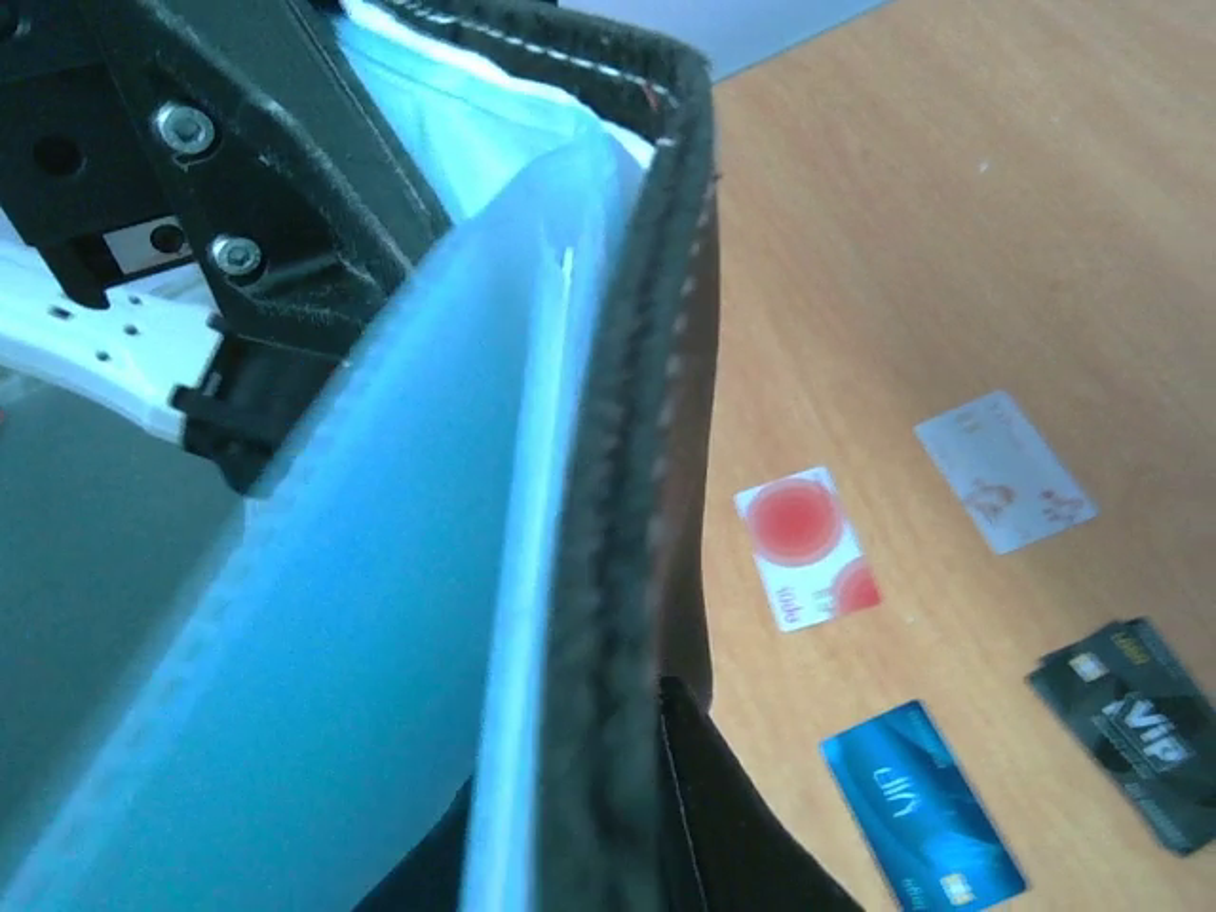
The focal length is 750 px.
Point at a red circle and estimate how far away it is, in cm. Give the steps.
Position in the image: (795, 521)
Edge pixels: (781, 480), (809, 563)
Size in the image = √((809 - 781)² + (563 - 480)²) = 88 px
Actual size ≈ 5.1 cm
Distance = focal length · actual size / size in the image = 750 · 5.1 / 88 = 43.5 cm
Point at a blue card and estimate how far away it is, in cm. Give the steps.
Position in the image: (939, 850)
Edge pixels: (870, 844), (971, 791)
Size in the image = √((971 - 870)² + (844 - 791)²) = 114 px
Actual size ≈ 5.1 cm
Distance = focal length · actual size / size in the image = 750 · 5.1 / 114 = 33.6 cm
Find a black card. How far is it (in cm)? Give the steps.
Position in the image: (1121, 692)
Edge pixels: (1105, 768), (1197, 692)
Size in the image = √((1197 - 1105)² + (768 - 692)²) = 119 px
Actual size ≈ 5.4 cm
Distance = focal length · actual size / size in the image = 750 · 5.4 / 119 = 34.0 cm
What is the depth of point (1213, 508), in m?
0.359
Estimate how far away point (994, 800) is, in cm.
32.9
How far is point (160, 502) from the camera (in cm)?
56.7
